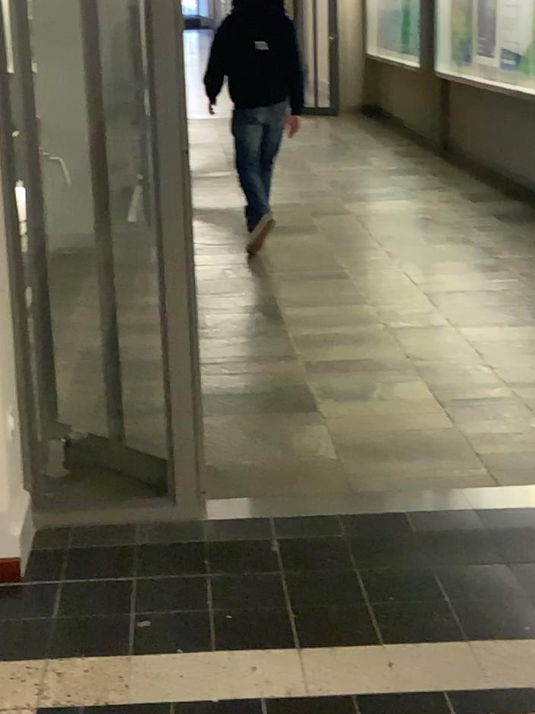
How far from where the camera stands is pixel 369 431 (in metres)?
4.35

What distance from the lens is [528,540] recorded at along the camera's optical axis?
350 cm

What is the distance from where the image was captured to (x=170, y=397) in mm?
3603

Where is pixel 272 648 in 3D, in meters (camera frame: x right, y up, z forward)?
(0.01, -0.69, 2.96)

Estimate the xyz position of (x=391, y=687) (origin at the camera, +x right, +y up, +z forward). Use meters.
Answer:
(0.27, -0.73, 2.78)

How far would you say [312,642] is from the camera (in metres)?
2.98

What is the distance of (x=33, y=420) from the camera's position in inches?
142

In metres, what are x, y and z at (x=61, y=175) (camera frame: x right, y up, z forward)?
(-0.59, 0.52, 3.40)

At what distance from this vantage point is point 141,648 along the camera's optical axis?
2964mm

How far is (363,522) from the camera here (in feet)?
11.9

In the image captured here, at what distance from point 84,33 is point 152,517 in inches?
56.8

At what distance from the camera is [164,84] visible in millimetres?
3310

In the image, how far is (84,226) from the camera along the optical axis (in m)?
3.46
